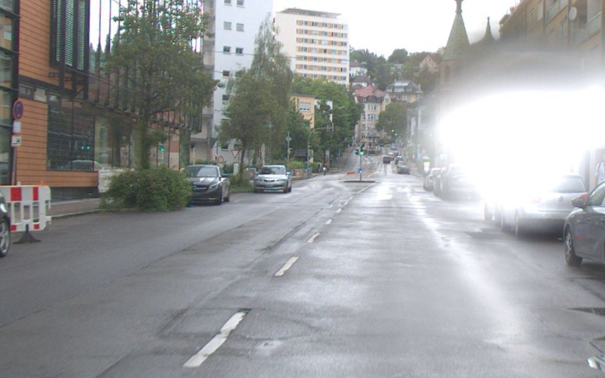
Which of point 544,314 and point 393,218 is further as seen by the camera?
point 393,218

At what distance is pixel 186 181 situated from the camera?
33.2 metres

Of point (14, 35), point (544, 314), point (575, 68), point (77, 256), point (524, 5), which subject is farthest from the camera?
point (524, 5)

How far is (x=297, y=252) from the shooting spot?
53.0 feet

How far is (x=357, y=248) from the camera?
56.2ft

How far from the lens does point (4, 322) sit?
947 centimetres

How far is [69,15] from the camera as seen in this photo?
115 feet

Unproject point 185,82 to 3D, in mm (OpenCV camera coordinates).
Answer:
(-3954, -3507, 34496)

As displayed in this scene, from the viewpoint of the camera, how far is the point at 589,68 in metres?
51.6

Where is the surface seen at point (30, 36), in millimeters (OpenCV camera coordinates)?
(-8481, -4583, 32148)

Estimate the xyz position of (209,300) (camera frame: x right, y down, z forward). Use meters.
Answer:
(-0.96, 1.11, 10.55)

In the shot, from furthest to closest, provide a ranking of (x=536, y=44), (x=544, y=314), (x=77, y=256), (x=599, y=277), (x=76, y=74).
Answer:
(x=536, y=44)
(x=76, y=74)
(x=77, y=256)
(x=599, y=277)
(x=544, y=314)

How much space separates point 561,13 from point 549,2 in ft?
21.1

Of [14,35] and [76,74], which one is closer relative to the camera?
[14,35]

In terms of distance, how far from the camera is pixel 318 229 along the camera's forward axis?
70.1ft

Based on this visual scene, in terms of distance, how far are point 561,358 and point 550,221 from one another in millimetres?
13259

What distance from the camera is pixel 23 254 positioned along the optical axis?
15524mm

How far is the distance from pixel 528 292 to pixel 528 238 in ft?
28.3

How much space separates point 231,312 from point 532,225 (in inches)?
508

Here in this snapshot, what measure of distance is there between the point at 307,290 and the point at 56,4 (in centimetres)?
2766

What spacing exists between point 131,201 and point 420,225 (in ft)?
39.1

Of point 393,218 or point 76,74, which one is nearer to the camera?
point 393,218

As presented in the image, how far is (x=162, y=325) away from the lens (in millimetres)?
9302
